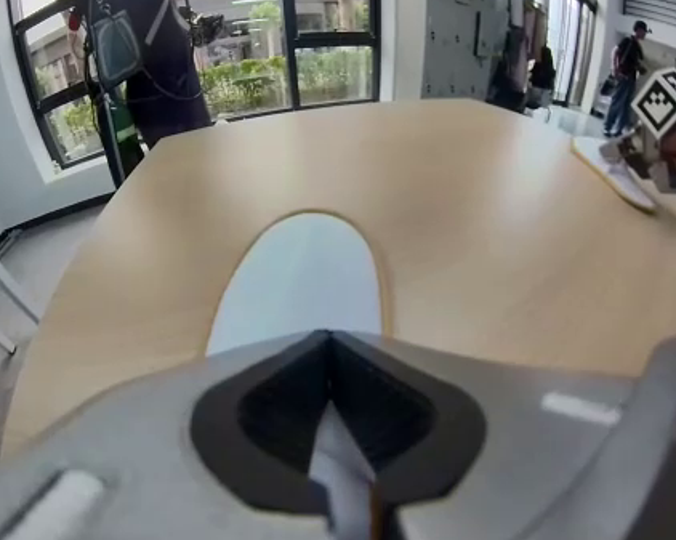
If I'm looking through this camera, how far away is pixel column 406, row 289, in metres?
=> 0.159 metres
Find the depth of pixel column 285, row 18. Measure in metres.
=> 1.203 metres
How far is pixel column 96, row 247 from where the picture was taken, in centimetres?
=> 18.3 centimetres
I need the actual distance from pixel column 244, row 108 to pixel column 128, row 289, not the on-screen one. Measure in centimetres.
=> 220.8 centimetres
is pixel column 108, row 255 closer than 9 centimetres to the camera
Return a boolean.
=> false
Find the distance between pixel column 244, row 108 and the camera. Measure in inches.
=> 66.6 inches
